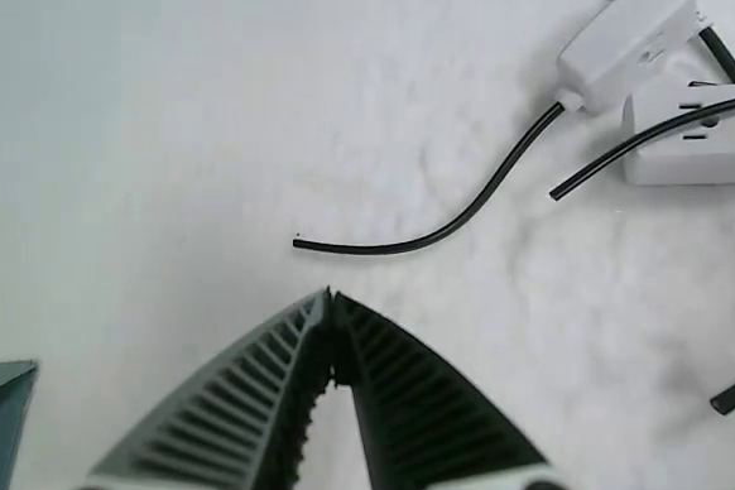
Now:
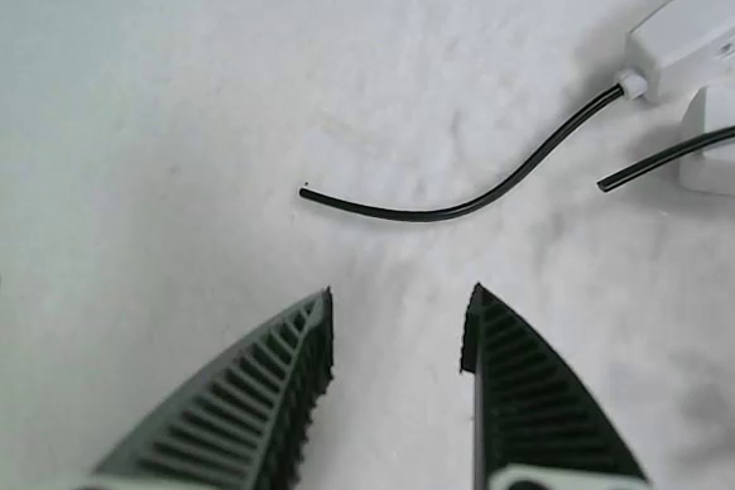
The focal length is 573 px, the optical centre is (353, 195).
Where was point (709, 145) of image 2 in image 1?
[640, 144]
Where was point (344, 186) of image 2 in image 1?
[331, 231]
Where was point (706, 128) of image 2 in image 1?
[636, 129]
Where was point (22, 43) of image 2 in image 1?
[33, 149]
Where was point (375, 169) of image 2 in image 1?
[357, 212]
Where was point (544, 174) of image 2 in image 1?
[507, 192]
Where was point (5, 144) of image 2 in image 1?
[30, 242]
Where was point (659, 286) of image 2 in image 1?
[623, 277]
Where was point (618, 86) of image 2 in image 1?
[558, 104]
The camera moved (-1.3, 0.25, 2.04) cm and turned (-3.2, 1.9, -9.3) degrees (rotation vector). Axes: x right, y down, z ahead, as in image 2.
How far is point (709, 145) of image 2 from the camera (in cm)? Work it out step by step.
Same point in image 1: (640, 144)
Lens distortion: small
Without the rotation = (640, 144) rotated by (3.2, -1.9, 9.3) degrees = (625, 158)
Shift in x = 625 - 709 = -84 px
Pixels from centre = 625 - 353 = 272 px
Depth = (focal length * move right - pixels from centre * move ahead) / shift = (573 * (-1.3) - 272 * 2.04) / (-84) = (-744.9 - 554.88) / (-84) = -1299.78 / (-84) = 15.5 cm
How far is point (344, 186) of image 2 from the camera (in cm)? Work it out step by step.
Same point in image 1: (331, 231)
Lens distortion: small
Without the rotation = (331, 231) rotated by (3.2, -1.9, 9.3) degrees = (309, 194)
Shift in x = 309 - 344 = -35 px
Pixels from centre = 309 - 353 = -44 px
Depth = (focal length * move right - pixels from centre * move ahead) / shift = (573 * (-1.3) - (-44) * 2.04) / (-35) = (-744.9 - (-89.76)) / (-35) = -655.14 / (-35) = 18.7 cm
